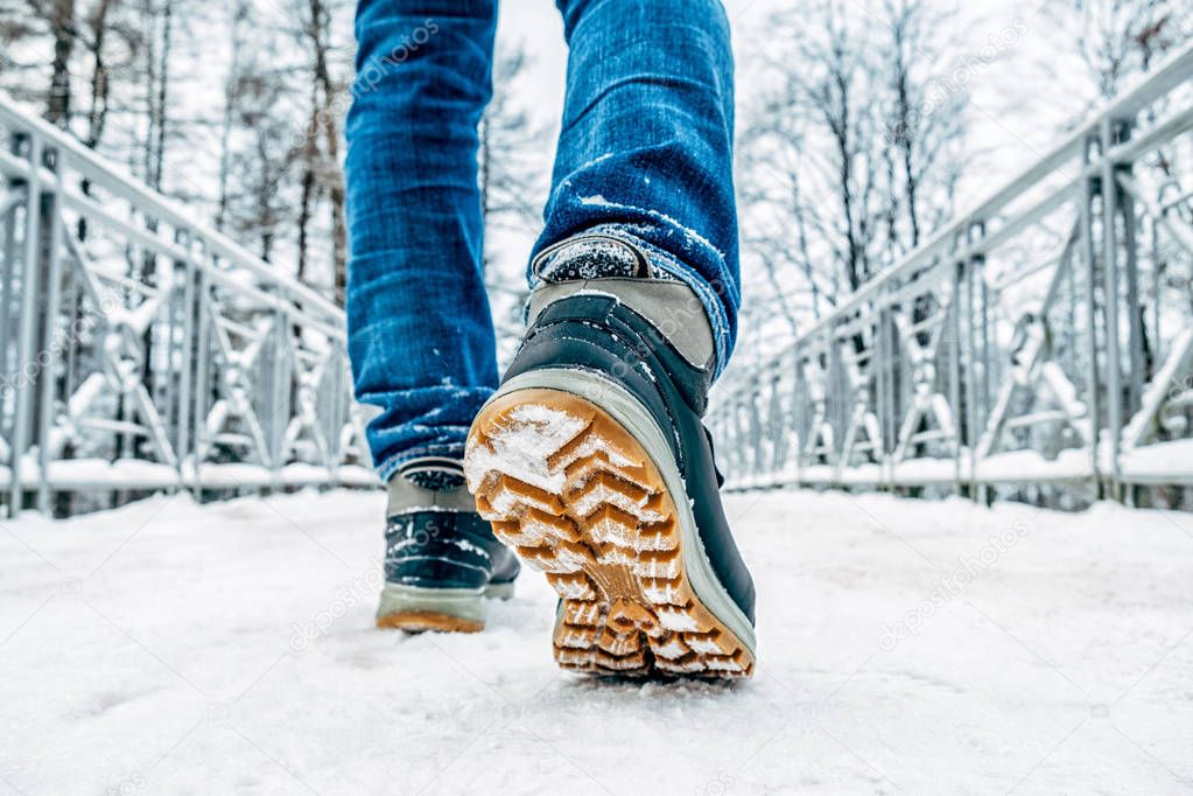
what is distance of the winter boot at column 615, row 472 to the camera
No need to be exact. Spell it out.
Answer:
Twenty-three inches.
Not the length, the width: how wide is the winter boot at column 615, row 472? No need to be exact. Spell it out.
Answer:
Five inches.
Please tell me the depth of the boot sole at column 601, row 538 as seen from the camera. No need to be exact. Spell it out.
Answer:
Twenty-three inches.
